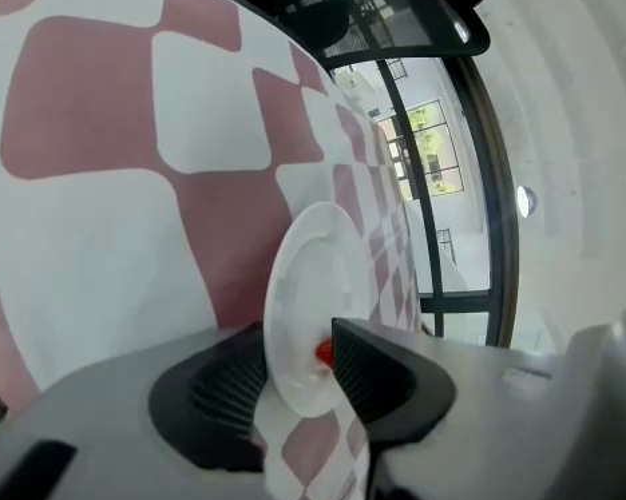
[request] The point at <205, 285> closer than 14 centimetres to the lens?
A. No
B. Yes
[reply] B
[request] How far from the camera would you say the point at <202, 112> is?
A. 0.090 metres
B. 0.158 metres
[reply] A
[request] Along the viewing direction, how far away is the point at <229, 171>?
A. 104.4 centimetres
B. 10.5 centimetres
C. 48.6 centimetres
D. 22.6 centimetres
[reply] B
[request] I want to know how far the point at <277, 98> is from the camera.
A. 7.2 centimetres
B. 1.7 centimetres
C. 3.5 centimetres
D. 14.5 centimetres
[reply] D
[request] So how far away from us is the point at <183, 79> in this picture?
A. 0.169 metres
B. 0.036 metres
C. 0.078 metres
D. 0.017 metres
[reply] C
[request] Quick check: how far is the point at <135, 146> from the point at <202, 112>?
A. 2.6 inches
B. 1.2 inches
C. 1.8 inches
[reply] C
